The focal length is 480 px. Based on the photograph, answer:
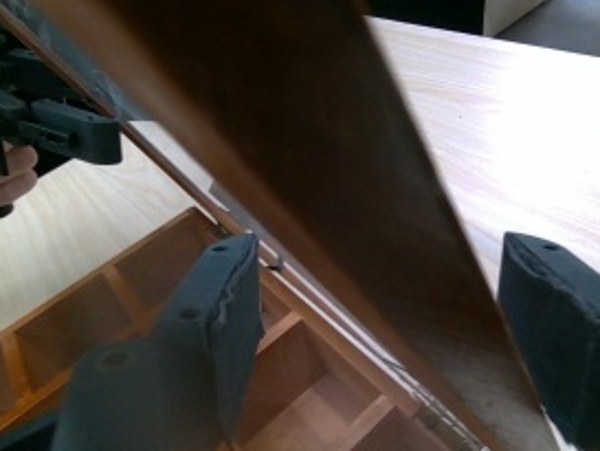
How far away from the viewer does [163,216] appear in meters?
0.424

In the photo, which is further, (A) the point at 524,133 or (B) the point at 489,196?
(A) the point at 524,133

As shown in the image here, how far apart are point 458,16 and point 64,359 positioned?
1372 millimetres

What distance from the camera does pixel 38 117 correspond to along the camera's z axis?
0.229 m

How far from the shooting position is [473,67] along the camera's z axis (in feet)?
1.486

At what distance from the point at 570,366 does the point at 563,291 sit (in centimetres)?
1.1

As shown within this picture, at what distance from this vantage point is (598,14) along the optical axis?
1894mm

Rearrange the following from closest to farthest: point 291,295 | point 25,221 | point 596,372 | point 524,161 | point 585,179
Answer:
point 596,372 → point 291,295 → point 585,179 → point 524,161 → point 25,221

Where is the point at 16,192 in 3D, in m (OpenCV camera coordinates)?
(-0.175, -0.020, 0.309)

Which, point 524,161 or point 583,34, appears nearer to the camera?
point 524,161

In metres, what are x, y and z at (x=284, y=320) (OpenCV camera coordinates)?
(-0.007, 0.045, 0.226)

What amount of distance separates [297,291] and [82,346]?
0.149 m

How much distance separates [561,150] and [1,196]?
1.229 feet

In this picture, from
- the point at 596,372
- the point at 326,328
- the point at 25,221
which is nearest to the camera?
the point at 596,372

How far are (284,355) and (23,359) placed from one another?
14.6cm

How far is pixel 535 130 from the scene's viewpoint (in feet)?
1.166

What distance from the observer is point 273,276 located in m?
0.250

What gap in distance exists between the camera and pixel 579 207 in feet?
0.945

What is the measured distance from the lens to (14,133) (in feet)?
0.759

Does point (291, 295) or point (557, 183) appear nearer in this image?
point (291, 295)

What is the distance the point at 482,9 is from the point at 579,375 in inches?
61.75

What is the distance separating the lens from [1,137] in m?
0.232

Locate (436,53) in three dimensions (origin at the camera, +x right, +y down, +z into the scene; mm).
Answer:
(143, -179, 493)
